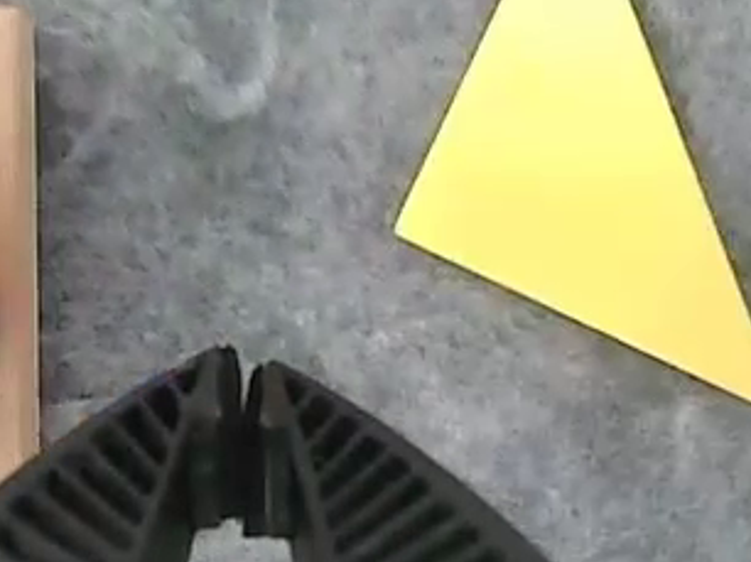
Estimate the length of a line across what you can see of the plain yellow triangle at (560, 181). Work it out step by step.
Physical size: about 4.9 cm
Opposite edges: (406, 240), (684, 135)
Size in the image = sqrt((684 - 406)^2 + (240 - 135)^2) = 297 px
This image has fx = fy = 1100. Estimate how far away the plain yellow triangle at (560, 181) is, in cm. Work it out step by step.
Depth = focal length * physical size / size in the image = 1100 * 4.9 / 297 = 18.1 cm
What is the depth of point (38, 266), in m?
0.196
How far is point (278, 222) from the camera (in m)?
0.193
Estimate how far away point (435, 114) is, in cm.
19.3
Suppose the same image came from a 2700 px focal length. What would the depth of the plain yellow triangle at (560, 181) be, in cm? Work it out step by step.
Depth = focal length * physical size / size in the image = 2700 * 4.9 / 297 = 44.5 cm
